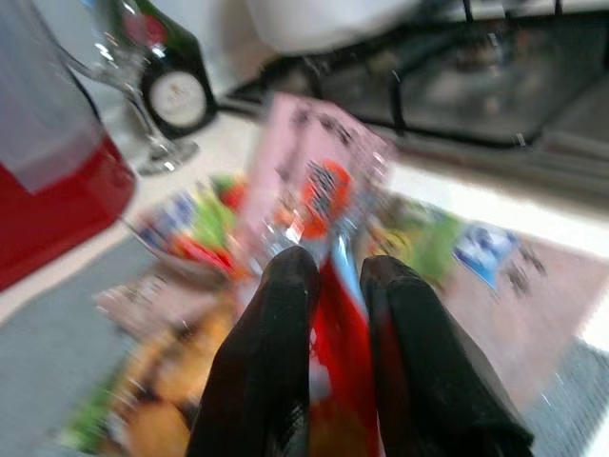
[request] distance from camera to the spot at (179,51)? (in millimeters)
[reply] 400 mm
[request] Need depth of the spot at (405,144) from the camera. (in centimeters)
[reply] 25.5 cm
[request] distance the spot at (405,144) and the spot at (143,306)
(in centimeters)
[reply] 18.5 cm
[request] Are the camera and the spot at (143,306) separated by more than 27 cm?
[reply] no
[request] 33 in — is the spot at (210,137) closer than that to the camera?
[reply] yes
